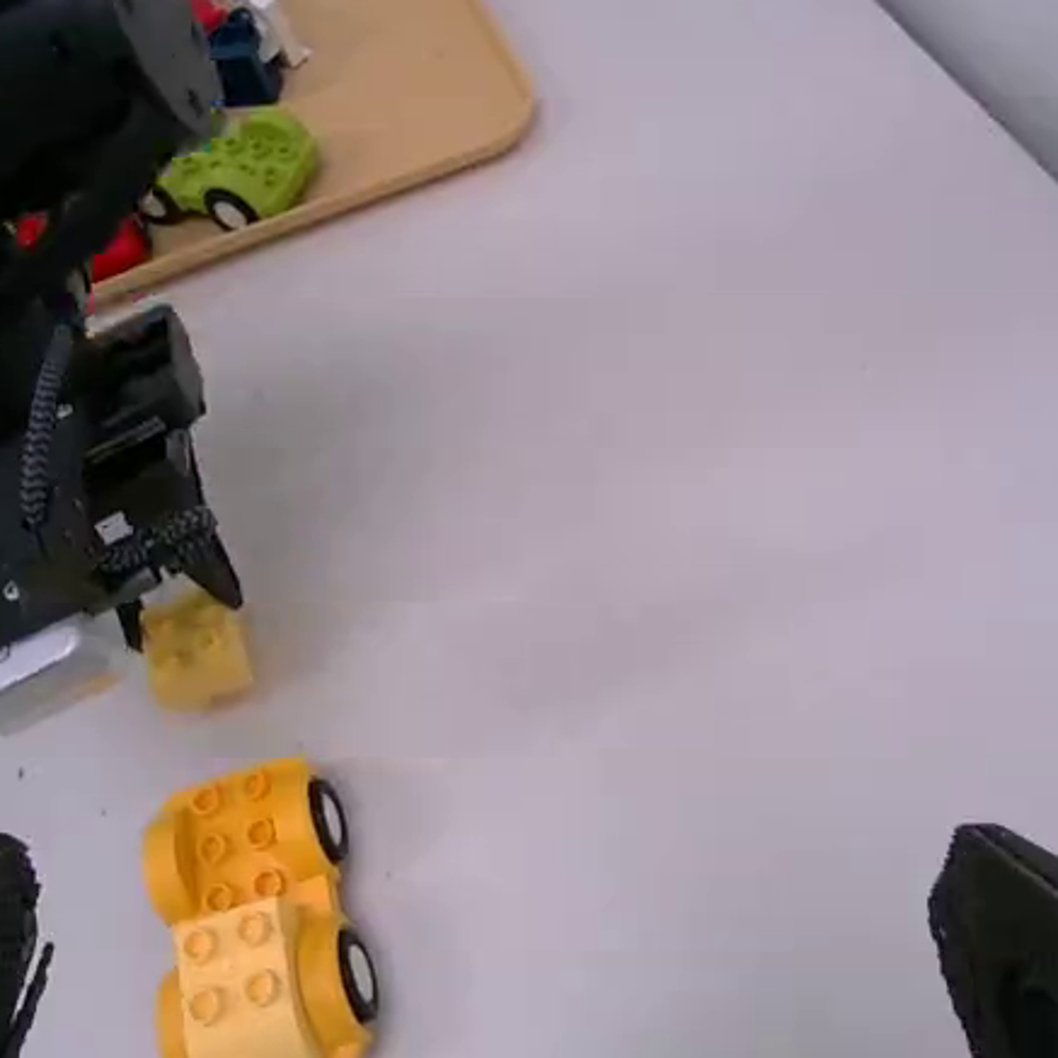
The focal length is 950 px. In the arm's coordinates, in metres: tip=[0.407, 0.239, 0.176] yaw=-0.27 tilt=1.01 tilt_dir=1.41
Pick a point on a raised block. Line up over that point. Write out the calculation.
Raised block: at (248, 1001)
Going straight down, the gripper lands at: (619, 1030)
Error right in the picture ≈ -0.098 m
Error up in the picture ≈ 0.006 m
Picture right, in the arm's axes = (cos(yaw), sin(yaw)) = (cos(-0.27), sin(-0.27)) = (0.964, -0.267)
Picture up, in the arm's axes = (-sin(yaw), cos(yaw)) = (0.267, 0.964)
Move = error right * picture right + error up * picture up = -0.098 * (0.964, -0.267) + 0.006 * (0.267, 0.964) = (-0.093, 0.032) m
Target = tip + move = (0.407, 0.239) + (-0.093, 0.032) = (0.314, 0.271) m
Distance to move = sqrt((-0.093)^2 + 0.032^2) = 0.098 m
Lined up before moving (within 0.02 m)? 0.098 >= 0.02, so no
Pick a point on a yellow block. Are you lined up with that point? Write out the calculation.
Yellow block: at (197, 650)
Going straight down, the gripper lands at: (619, 1030)
Error right in the picture ≈ -0.137 m
Error up in the picture ≈ 0.120 m
Picture right, in the arm's axes = (cos(yaw), sin(yaw)) = (cos(-0.27), sin(-0.27)) = (0.964, -0.267)
Picture up, in the arm's axes = (-sin(yaw), cos(yaw)) = (0.267, 0.964)
Move = error right * picture right + error up * picture up = -0.137 * (0.964, -0.267) + 0.120 * (0.267, 0.964) = (-0.100, 0.152) m
Target = tip + move = (0.407, 0.239) + (-0.100, 0.152) = (0.307, 0.391) m
Distance to move = sqrt((-0.100)^2 + 0.152^2) = 0.182 m
Lined up (within 0.02 m)? 0.182 >= 0.02, so no
